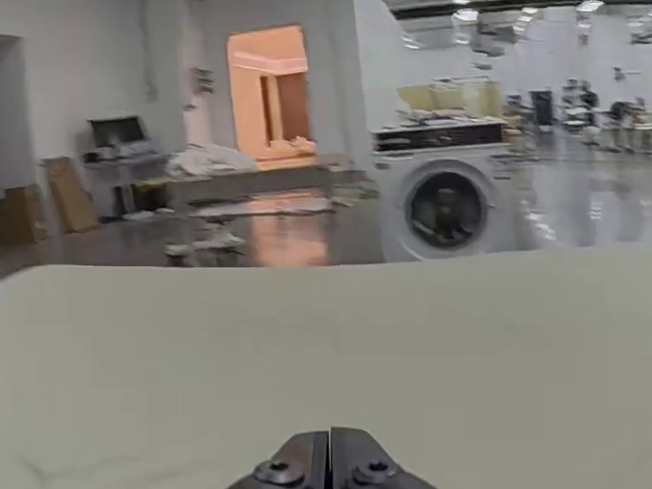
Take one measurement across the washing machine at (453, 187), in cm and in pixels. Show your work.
True size ≈ 58.9 cm
Edges: (379, 196), (511, 181)
Apparent size = sqrt((511 - 379)^2 + (196 - 181)^2) = 133 px
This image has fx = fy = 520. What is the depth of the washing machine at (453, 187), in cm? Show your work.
Distance = focal length * true size / apparent size = 520 * 58.9 / 133 = 230.3 cm
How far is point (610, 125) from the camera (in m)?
7.701
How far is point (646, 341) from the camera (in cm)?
63.8
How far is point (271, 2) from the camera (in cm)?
724.5
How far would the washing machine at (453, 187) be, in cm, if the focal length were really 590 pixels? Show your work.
Distance = focal length * true size / apparent size = 590 * 58.9 / 133 = 261.3 cm
